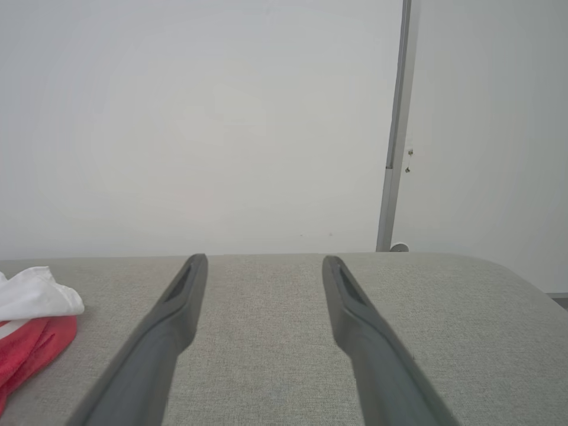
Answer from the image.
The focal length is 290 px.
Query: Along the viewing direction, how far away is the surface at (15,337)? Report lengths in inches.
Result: 8.9 in
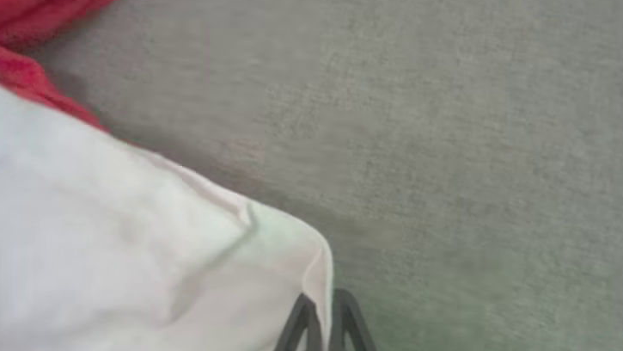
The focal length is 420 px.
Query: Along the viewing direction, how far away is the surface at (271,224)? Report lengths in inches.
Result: 5.0 in
